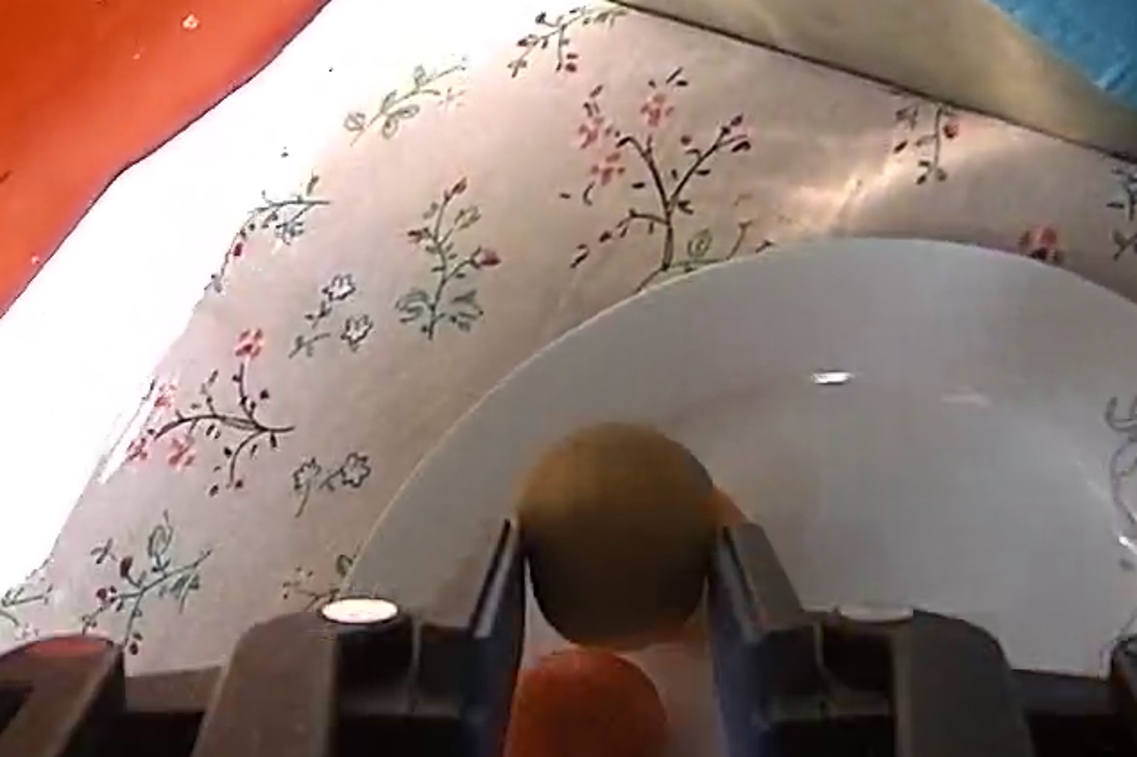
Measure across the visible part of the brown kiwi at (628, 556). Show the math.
True span ~ 2.5 cm
Edges: (598, 424), (648, 641)
Apparent span = sqrt((648 - 598)**2 + (641 - 424)**2) = 223 px
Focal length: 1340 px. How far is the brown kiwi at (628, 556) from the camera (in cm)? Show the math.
Distance = focal length * true span / apparent span = 1340 * 2.5 / 223 = 15.0 cm
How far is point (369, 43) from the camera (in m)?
0.44
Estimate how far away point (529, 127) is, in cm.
37.9
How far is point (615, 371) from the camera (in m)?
0.29
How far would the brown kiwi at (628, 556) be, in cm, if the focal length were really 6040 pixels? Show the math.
Distance = focal length * true span / apparent span = 6040 * 2.5 / 223 = 67.7 cm
